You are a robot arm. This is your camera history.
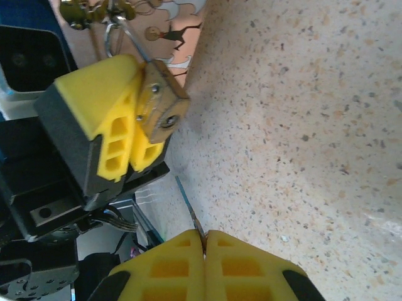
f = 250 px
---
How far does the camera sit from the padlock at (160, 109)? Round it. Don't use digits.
Eleven centimetres
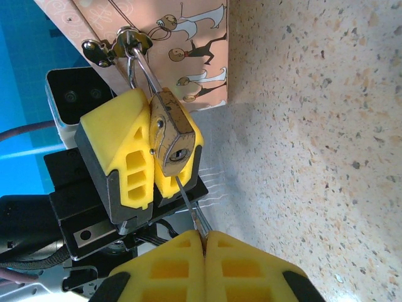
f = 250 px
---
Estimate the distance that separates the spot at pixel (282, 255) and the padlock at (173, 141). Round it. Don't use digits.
Fourteen centimetres
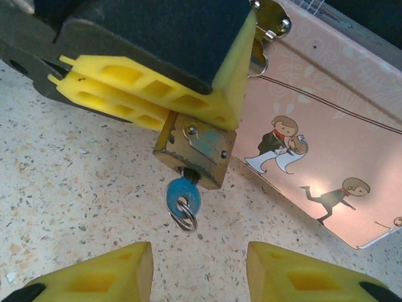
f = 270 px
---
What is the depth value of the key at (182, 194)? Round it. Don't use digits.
Nine centimetres
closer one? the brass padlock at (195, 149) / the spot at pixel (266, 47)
The brass padlock at (195, 149)
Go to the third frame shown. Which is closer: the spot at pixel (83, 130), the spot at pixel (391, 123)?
The spot at pixel (391, 123)
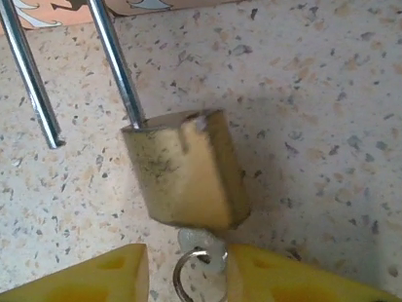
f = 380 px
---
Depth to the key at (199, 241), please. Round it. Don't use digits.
Ten centimetres
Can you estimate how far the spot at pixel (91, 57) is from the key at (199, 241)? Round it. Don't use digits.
Eight centimetres
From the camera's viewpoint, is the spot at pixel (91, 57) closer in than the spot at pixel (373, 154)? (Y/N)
N
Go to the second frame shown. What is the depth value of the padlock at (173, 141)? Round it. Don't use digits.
Ten centimetres
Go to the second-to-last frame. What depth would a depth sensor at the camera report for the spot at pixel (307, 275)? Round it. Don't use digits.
Seven centimetres
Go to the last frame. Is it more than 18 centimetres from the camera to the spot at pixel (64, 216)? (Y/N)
N
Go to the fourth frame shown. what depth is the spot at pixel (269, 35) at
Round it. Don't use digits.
Eleven centimetres
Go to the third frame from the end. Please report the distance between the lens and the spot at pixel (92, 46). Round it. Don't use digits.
Twelve centimetres
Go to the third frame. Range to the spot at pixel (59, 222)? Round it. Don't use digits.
Fifteen centimetres
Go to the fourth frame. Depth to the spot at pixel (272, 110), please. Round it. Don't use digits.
Ten centimetres
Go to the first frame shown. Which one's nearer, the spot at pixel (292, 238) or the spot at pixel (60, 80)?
The spot at pixel (60, 80)
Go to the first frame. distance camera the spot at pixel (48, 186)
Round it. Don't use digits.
Fourteen centimetres
